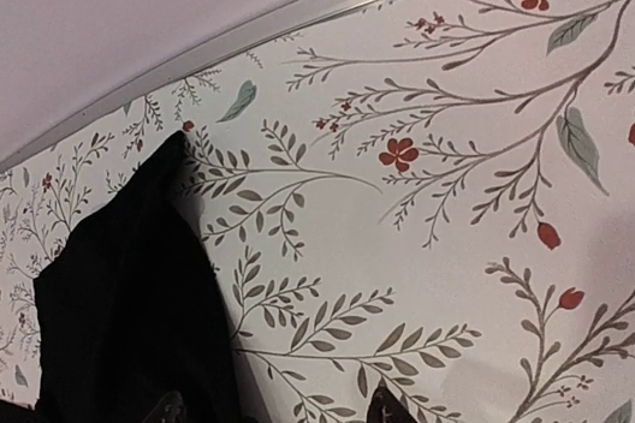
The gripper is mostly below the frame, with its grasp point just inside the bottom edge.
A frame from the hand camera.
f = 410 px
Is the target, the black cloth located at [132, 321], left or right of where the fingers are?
The black cloth located at [132, 321] is positioned to the gripper's left.
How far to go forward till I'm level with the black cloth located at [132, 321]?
In the gripper's forward direction, the gap from the tips to the black cloth located at [132, 321] measures 10.3 centimeters.
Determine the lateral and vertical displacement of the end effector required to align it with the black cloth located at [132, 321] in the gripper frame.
The sideways and vertical offset from the gripper's axis to the black cloth located at [132, 321] is 7.8 centimeters left and 6.6 centimeters down.
